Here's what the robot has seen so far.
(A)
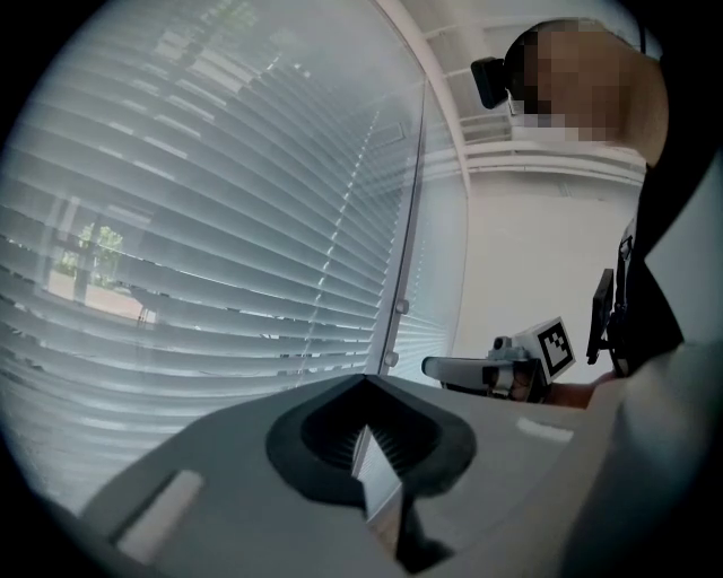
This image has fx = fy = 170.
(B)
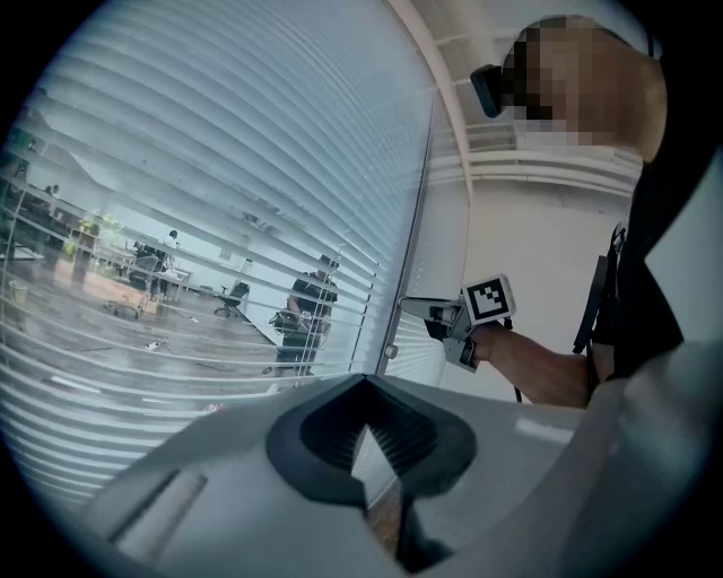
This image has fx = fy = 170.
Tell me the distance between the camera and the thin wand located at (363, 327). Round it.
Approximately 33 centimeters.

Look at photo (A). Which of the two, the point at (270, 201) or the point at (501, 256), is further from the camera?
The point at (501, 256).

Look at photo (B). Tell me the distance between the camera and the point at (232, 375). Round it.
Approximately 16 centimeters.

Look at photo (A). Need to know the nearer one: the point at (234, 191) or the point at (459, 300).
The point at (234, 191).

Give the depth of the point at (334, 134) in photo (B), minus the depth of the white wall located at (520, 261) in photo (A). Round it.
-90 centimeters.

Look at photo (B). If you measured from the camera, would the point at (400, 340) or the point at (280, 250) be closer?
The point at (280, 250).

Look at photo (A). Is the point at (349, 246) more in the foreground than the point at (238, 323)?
No.

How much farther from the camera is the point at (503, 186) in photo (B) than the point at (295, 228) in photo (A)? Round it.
119 centimeters.

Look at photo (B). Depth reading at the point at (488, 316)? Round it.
Approximately 21 centimeters.

